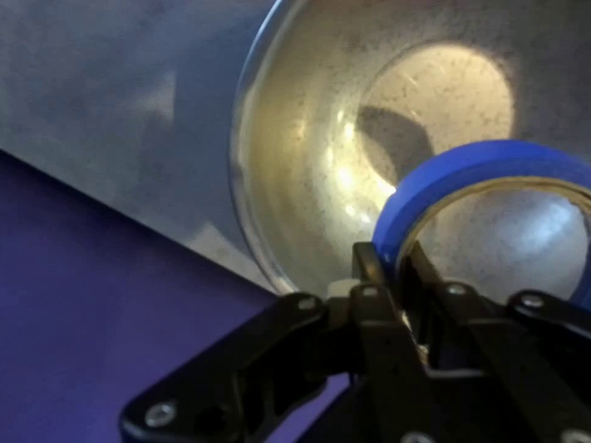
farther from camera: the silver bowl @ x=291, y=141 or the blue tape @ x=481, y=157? the silver bowl
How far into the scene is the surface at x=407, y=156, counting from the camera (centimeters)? approx. 24.8cm
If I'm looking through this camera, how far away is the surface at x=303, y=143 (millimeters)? approx. 235mm
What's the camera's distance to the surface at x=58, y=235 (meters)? approx. 0.254m
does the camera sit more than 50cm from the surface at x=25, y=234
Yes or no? no
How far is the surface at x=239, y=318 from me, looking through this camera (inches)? approx. 11.4in
